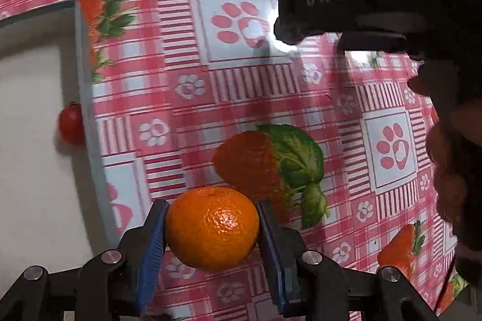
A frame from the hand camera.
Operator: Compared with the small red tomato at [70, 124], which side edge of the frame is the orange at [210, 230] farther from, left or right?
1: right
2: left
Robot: 2
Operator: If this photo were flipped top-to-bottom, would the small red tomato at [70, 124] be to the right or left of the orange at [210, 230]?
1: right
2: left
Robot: 2
